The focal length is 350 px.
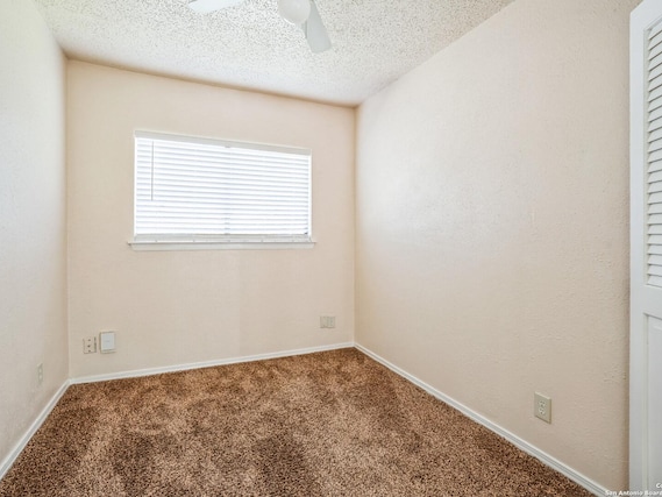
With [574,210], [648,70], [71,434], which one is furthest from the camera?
[71,434]

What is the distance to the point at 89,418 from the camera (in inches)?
83.0

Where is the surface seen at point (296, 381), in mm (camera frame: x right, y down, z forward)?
(-269, 1018, 2673)

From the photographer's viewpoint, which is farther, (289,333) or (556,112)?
(289,333)

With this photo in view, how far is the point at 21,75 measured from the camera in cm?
181

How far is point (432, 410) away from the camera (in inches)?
87.1

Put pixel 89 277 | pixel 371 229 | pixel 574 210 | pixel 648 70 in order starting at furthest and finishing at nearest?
pixel 371 229 → pixel 89 277 → pixel 574 210 → pixel 648 70

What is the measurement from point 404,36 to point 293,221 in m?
1.74

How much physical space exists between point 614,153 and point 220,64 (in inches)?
98.1

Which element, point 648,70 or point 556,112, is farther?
point 556,112

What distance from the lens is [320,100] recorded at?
328 centimetres

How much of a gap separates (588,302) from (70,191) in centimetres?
329

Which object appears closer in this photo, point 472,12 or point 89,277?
point 472,12

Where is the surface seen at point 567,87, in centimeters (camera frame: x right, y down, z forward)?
(108, -74, 159)

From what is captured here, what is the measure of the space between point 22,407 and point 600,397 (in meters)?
2.77

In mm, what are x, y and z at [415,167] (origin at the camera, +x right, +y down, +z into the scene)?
(638, -611, 2616)

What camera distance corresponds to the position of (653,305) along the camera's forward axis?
122cm

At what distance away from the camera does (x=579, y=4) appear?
154 cm

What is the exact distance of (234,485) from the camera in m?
1.54

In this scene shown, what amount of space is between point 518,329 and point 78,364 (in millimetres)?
3024

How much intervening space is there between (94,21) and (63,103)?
0.70 meters

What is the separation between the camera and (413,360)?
265cm

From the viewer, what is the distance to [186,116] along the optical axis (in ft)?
9.41
